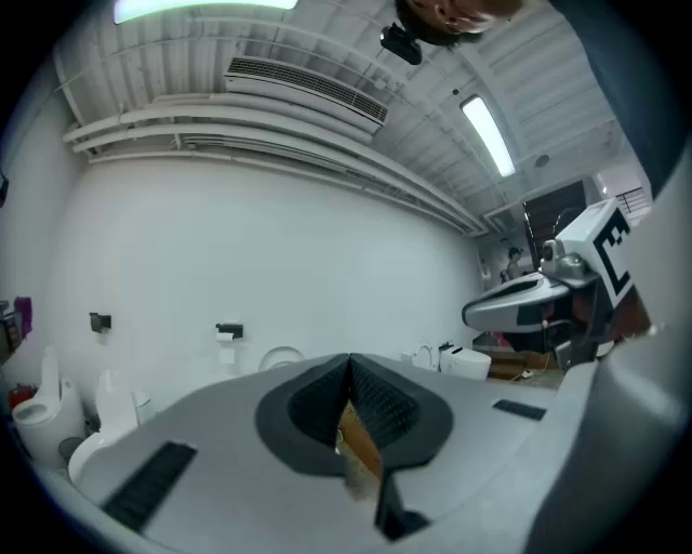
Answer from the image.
the raised seat at [282, 357] z distance from camera (m) ... 0.95
the point at [256, 329] z distance from camera (m) ... 1.05
the point at [482, 255] z distance from camera (m) ... 3.30
the point at [467, 287] z distance from camera (m) ... 2.61
the point at [387, 259] z distance from camera (m) ... 1.73
the point at [227, 197] z distance from camera (m) ... 1.08
nearer to lens (the point at [263, 271] / the point at [413, 238]) ... point at [263, 271]
